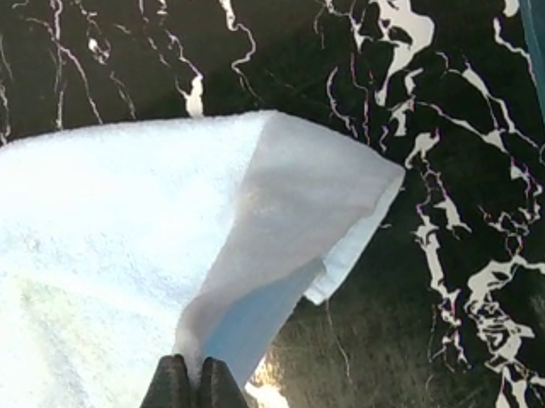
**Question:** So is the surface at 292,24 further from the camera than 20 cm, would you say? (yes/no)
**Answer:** yes

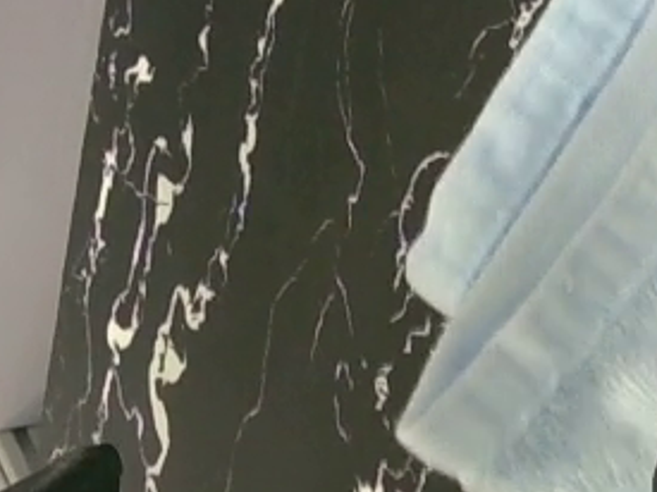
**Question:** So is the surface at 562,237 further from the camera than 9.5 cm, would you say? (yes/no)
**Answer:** yes

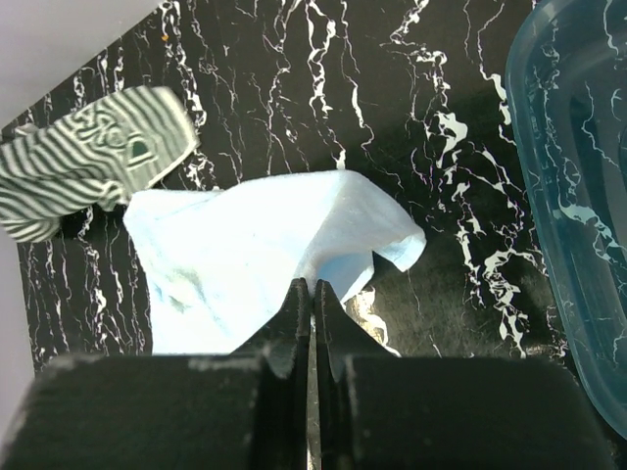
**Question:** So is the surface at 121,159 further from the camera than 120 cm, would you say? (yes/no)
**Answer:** no

